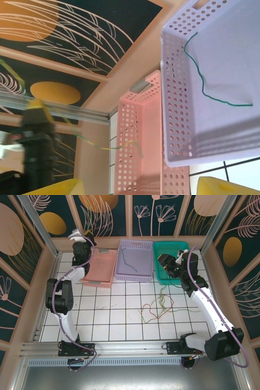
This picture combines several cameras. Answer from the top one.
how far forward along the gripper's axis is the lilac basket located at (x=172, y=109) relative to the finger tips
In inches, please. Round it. Roughly 14 inches ahead of the tips.
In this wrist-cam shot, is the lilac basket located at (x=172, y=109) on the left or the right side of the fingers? Right, no doubt.
